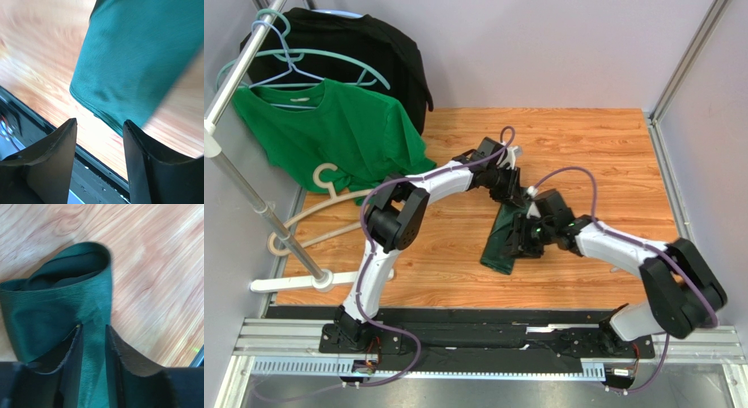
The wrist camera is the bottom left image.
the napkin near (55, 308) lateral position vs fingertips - 1.0 inches left
